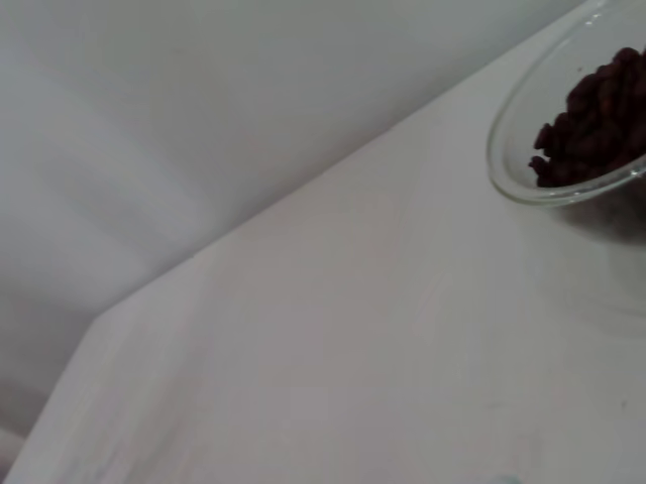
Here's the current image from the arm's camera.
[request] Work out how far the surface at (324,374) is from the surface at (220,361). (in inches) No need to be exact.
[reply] Close to 6 inches.
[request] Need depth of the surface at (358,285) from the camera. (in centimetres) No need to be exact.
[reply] Its depth is about 38 centimetres.
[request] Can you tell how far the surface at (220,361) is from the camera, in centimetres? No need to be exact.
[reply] 47 centimetres.
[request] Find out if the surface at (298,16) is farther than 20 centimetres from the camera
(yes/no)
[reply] Yes.
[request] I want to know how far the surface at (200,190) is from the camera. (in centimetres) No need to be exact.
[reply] 61 centimetres, roughly.
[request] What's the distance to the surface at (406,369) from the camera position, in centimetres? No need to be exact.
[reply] Maybe 30 centimetres.
